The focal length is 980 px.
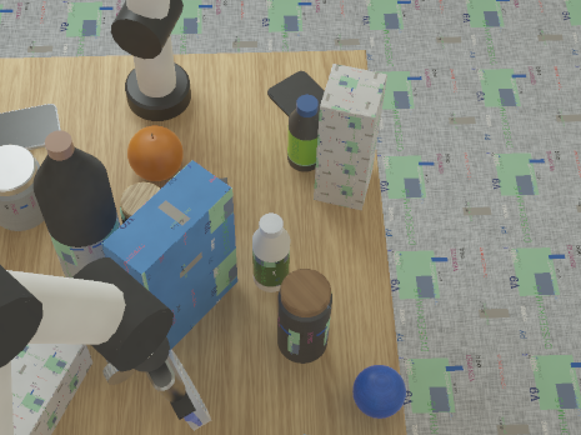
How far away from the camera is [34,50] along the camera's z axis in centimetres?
238.7

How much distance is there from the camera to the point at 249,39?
2.418 meters

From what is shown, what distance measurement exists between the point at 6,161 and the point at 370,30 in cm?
132.4

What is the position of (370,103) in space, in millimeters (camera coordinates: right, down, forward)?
(101, -144, 1239)

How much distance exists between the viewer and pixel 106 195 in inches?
45.17

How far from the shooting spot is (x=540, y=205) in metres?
2.169

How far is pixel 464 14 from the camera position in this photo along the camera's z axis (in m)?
2.474

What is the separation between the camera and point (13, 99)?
59.25 inches

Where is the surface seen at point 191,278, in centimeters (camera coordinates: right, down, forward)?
(-12.2, 7.5, 120.1)

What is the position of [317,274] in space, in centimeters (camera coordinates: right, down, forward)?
(3.3, 6.9, 118.0)

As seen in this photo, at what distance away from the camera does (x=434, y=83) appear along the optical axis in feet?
7.717

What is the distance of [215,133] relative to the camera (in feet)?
4.844

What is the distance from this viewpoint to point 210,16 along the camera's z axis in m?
2.456
